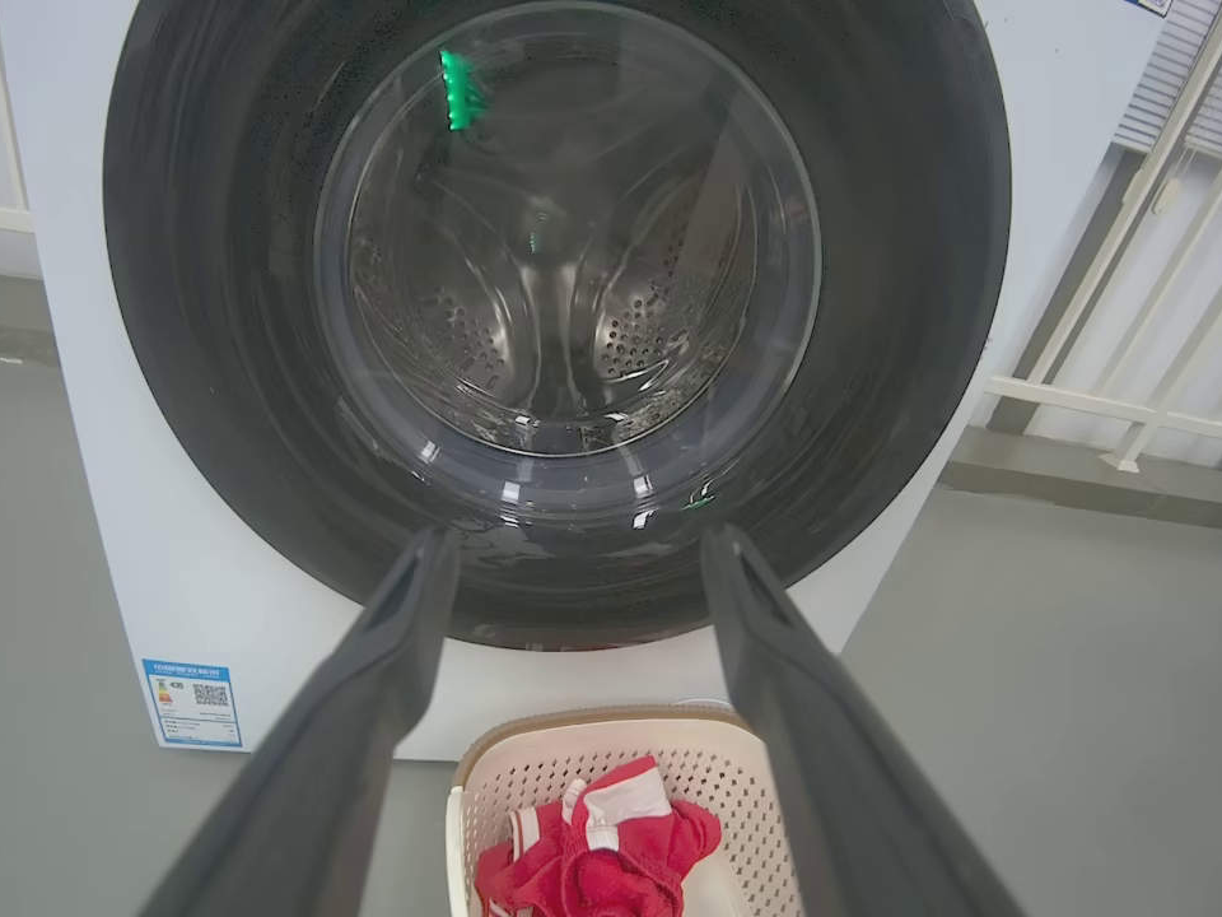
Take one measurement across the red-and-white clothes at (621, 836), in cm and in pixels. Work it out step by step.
Actual span ~ 17.9 cm
Endpoints: (514, 836), (721, 836)
Span in the image = 721 - 514 = 207 px
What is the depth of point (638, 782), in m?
0.526
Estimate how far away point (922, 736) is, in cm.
82.4
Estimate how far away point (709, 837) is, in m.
0.534
